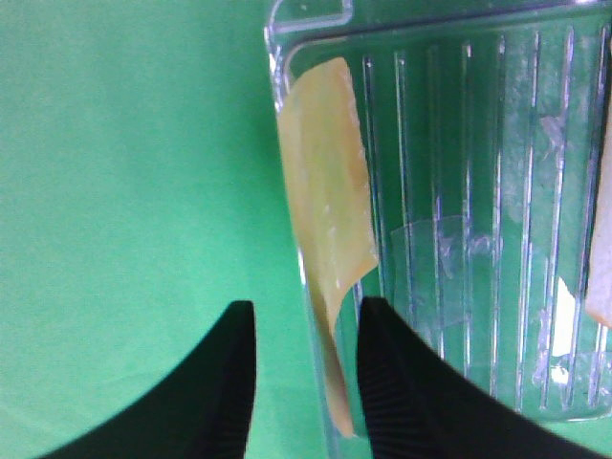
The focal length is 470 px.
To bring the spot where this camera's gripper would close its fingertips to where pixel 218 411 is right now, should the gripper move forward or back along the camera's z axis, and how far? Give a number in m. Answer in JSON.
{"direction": "back", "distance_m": 0.042}

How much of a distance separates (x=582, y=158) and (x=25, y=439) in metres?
0.274

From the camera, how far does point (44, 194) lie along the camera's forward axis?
18.3 cm

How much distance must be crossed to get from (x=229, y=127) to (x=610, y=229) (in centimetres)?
14.0

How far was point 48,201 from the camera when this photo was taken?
184 mm

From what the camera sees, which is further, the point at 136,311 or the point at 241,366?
the point at 136,311

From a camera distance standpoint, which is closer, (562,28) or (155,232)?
(562,28)

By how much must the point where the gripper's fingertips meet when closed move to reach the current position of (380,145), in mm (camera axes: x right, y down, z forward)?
(28, -55, 53)

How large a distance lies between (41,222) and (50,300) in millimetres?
36

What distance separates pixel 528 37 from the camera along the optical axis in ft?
0.523

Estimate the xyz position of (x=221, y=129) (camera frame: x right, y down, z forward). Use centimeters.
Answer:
(-3.0, -2.9, 17.3)

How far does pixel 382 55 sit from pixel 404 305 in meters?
0.100

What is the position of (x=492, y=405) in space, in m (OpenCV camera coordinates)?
(0.029, 0.030, 0.073)

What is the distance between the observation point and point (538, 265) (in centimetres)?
18.9

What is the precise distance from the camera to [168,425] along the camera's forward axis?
6.7cm

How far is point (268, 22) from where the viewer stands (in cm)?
16.0

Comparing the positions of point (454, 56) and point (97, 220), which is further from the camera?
point (97, 220)

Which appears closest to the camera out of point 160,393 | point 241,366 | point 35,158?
point 160,393

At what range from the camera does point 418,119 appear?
0.170 metres

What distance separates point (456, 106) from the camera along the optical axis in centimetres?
16.8

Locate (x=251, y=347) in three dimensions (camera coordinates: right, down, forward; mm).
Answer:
(-13, 34, 116)

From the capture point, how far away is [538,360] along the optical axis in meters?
0.206

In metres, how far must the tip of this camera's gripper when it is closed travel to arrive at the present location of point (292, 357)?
0.094

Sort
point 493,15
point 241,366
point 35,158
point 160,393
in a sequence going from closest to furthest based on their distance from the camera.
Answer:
point 160,393
point 241,366
point 493,15
point 35,158

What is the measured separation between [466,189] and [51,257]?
16.6 cm

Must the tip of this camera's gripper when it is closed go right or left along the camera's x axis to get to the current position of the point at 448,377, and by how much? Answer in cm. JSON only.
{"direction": "right", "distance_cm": 2.5}

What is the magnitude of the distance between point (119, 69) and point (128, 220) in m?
0.057
